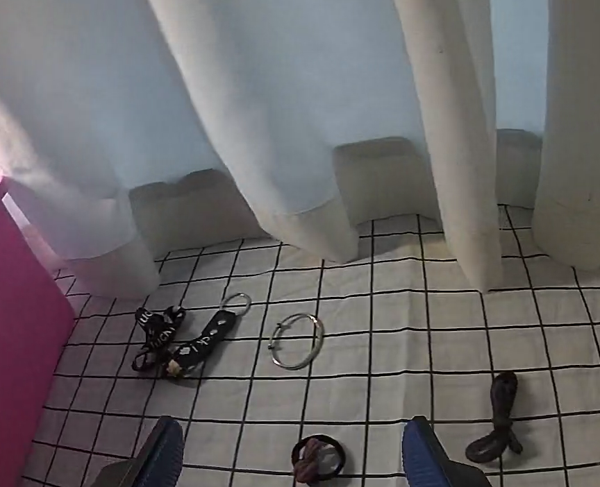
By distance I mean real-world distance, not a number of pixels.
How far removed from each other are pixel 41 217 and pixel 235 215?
204mm

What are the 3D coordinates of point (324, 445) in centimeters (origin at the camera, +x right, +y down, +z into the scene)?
(1.7, 13.4, 26.5)

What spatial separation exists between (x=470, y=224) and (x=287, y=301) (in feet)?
0.566

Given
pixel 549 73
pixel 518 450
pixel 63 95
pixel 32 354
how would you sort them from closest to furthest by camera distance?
1. pixel 518 450
2. pixel 549 73
3. pixel 63 95
4. pixel 32 354

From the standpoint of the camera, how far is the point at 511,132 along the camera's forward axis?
1.159ft

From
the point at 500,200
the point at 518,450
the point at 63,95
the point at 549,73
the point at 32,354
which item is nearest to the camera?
the point at 518,450

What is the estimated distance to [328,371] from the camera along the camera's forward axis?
1.035 ft

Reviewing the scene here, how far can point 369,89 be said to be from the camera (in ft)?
1.150

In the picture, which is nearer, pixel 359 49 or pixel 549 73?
pixel 549 73

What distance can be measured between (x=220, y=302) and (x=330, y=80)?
22.6 centimetres

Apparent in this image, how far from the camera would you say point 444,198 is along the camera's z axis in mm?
300

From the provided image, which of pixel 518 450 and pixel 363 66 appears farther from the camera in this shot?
pixel 363 66

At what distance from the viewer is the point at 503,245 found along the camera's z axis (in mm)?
367

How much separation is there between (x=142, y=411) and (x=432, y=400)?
0.238 m

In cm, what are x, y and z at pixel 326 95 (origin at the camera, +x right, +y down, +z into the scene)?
(2.3, -13.0, 35.8)

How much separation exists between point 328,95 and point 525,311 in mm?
242

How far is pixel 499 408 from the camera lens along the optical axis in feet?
0.811

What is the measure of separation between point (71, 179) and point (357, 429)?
32.3cm

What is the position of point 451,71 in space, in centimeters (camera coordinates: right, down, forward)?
(8.3, -9.9, 21.7)

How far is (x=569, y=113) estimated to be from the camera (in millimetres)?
250

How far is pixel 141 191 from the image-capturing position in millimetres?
440

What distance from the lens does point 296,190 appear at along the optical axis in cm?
34.7
